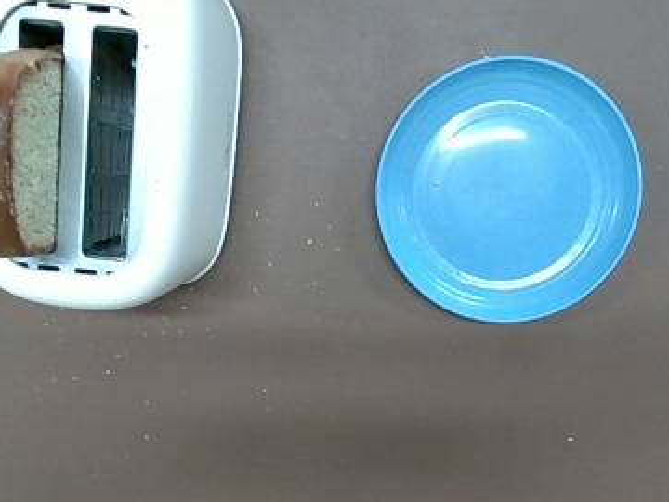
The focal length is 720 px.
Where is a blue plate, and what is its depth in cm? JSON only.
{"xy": [508, 192], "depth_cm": 55.7}
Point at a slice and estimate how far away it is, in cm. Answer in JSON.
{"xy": [17, 82], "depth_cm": 34.0}
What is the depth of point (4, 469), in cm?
61.4
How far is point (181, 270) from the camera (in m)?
0.46
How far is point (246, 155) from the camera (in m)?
0.56
